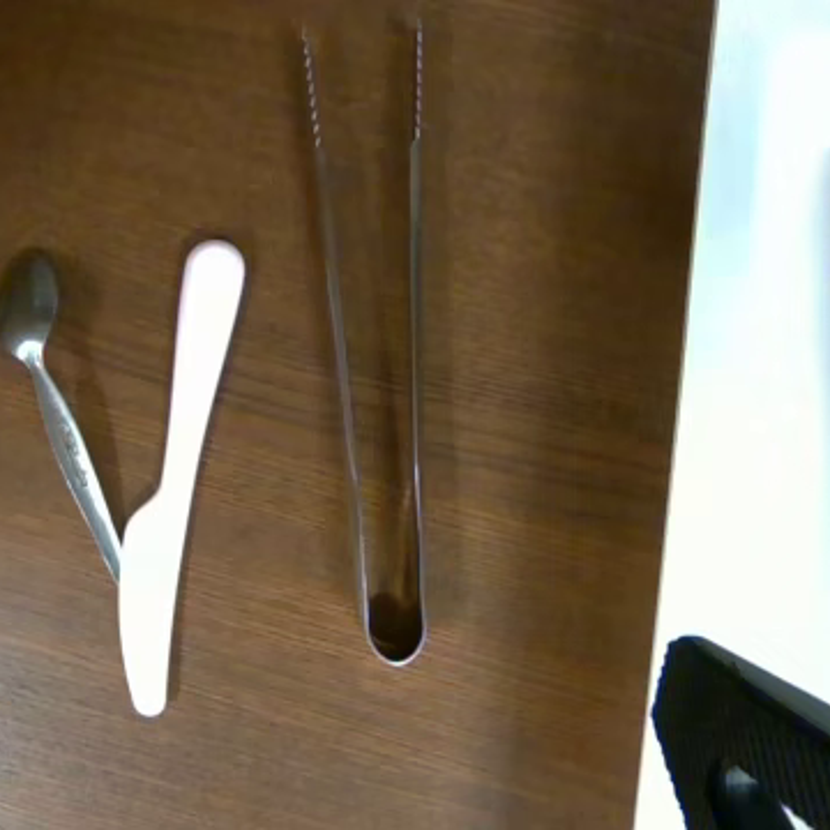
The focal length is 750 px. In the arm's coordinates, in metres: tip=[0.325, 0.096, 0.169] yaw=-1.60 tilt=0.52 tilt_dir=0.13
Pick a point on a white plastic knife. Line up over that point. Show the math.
White plastic knife: pixel (155, 531)
Going straight down, the gripper lands at: (347, 537)
Offset right in the image: about -0.071 m
Offset up in the image: about 0.001 m
Image right, in the arm's axes = (cos(yaw), sin(yaw)) = (cos(-1.60), sin(-1.60)) = (-0.029, -1.000)
Image up, in the arm's axes = (-sin(yaw), cos(yaw)) = (1.000, -0.029)
Move = offset right * image right + offset up * image up = -0.071 * (-0.029, -1.000) + 0.001 * (1.000, -0.029) = (0.003, 0.071) m
New position = tip + move = (0.325, 0.096) + (0.003, 0.071) = (0.328, 0.167) m
Distance to move = sqrt(0.003^2 + 0.071^2) = 0.071 m
Lined up before moving (within 0.02 m)? 0.071 >= 0.02, so no
